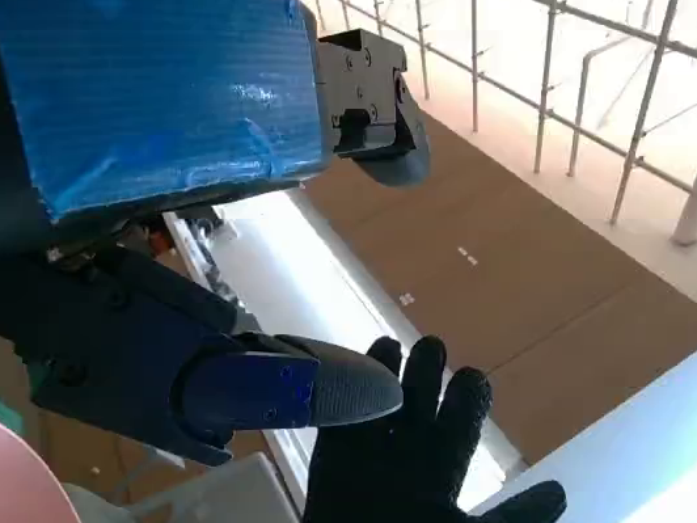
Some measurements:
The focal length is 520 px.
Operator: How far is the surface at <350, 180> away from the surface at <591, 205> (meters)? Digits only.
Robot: 1.27
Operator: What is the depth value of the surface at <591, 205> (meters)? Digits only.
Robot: 2.73
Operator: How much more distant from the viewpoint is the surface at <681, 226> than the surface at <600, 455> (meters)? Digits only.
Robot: 1.46
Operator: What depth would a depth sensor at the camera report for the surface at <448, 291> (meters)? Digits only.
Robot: 2.10
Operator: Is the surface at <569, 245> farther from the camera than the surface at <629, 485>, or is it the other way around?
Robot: surface at <569, 245>
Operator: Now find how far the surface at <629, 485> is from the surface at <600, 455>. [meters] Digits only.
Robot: 0.06
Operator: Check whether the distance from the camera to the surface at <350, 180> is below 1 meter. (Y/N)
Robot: N
